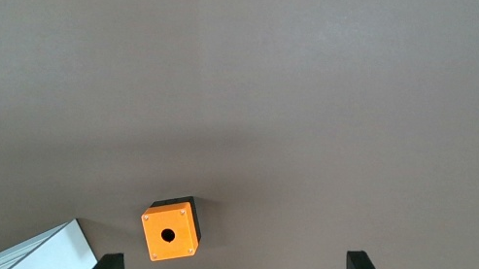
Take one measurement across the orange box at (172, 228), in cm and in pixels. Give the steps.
True size ≈ 8.6 cm
Edges: (145, 233), (198, 224)
Size in pixels = √((198 − 145)² + (233 − 224)²) = 54 px
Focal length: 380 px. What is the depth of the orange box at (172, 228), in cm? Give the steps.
Depth = focal length × true size ÷ size in pixels = 380 × 8.6 ÷ 54 = 60.5 cm
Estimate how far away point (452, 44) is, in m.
0.601
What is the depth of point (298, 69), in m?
0.613
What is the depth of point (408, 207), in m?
0.639
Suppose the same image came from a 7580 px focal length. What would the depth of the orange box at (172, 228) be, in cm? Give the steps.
Depth = focal length × true size ÷ size in pixels = 7580 × 8.6 ÷ 54 = 1207.2 cm
